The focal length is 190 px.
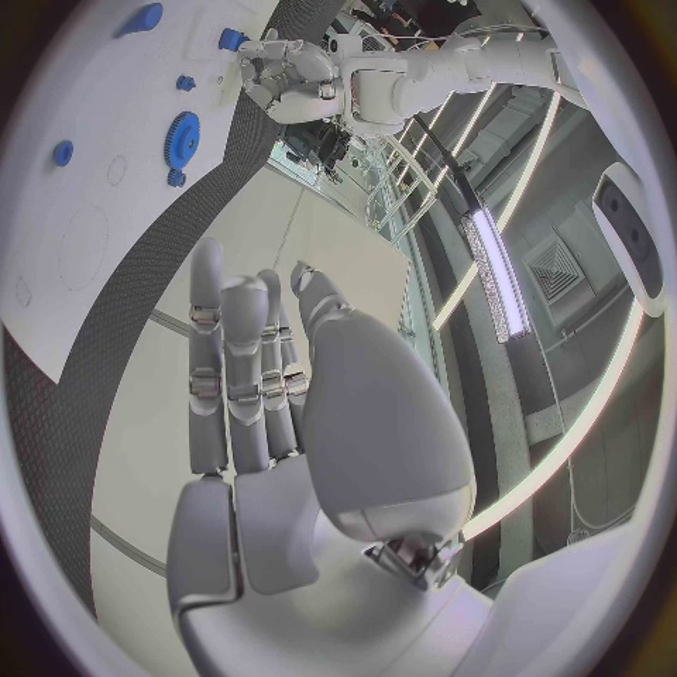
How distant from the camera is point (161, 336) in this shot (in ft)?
2.224

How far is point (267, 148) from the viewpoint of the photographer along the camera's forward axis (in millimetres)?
544

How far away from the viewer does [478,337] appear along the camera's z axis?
178.3cm

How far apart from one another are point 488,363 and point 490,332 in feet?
0.885

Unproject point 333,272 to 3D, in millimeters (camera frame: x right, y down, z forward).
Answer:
(11, -306, 1092)

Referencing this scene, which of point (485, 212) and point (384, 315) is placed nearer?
point (485, 212)

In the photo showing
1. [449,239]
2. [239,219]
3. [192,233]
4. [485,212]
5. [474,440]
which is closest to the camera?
[192,233]

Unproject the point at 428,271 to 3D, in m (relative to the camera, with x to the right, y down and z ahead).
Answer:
(1.255, -0.694, 2.233)

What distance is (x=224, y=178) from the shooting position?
339mm

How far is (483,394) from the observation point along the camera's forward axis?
1.617 meters

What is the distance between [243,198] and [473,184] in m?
3.347

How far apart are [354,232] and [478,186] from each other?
2751mm

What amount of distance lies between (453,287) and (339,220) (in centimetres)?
177.2

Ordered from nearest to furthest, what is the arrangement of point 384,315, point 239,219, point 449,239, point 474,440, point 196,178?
point 196,178
point 239,219
point 384,315
point 474,440
point 449,239

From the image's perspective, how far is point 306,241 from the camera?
104.8cm

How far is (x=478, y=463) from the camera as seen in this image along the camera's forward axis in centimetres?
145.5

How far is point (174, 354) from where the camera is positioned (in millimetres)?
696

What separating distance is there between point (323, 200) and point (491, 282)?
1.007 m

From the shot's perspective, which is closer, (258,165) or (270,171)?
(258,165)

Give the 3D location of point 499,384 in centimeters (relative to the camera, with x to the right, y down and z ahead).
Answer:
(171.4, 37.8, 146.4)

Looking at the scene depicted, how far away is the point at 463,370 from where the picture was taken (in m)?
1.851

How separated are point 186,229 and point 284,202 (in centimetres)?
87.9

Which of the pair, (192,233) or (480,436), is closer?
(192,233)
